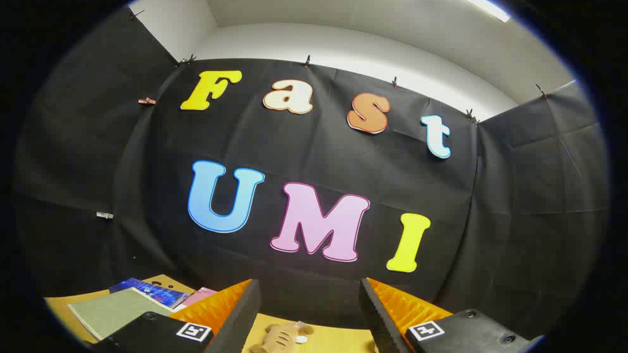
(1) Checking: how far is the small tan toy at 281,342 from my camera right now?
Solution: Estimated at 38.6 cm.
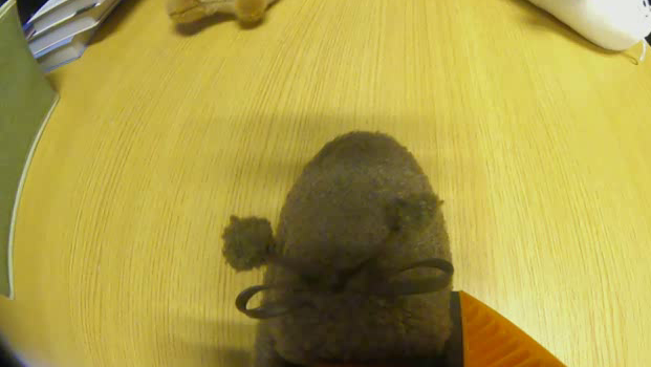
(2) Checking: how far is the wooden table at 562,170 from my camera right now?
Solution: Estimated at 20.5 cm.
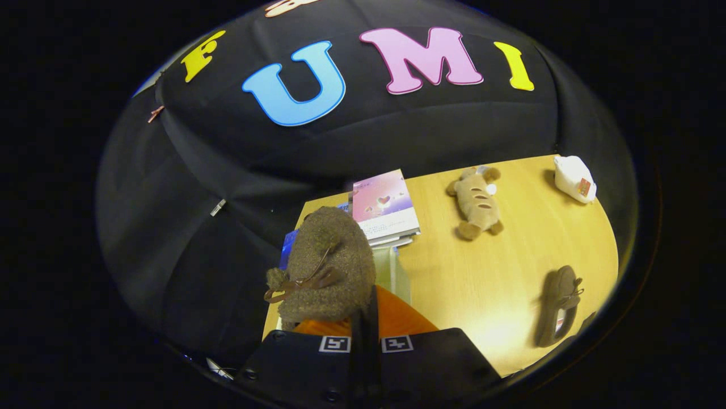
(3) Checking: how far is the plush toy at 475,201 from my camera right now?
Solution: Estimated at 40.3 cm.
